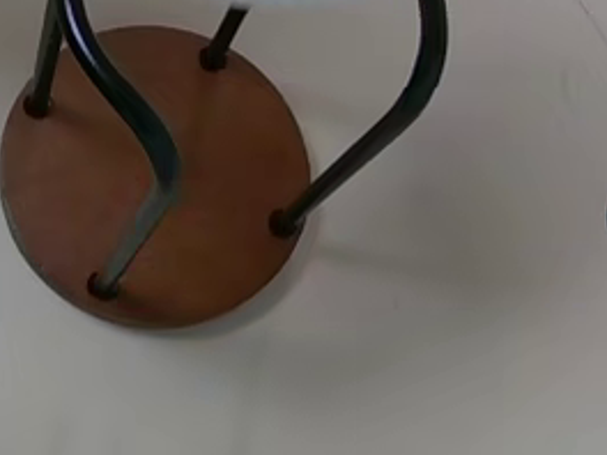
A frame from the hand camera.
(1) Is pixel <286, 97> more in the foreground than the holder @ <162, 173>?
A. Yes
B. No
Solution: B
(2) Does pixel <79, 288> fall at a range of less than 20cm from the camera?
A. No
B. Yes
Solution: A
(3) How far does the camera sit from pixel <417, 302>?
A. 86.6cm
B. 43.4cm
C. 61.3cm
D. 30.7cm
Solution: D
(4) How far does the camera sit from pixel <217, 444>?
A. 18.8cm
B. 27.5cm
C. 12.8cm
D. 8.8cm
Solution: B
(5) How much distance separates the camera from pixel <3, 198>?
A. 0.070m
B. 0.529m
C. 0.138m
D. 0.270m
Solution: D
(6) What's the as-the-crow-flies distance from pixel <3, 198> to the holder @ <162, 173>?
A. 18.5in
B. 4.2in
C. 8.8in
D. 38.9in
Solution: B
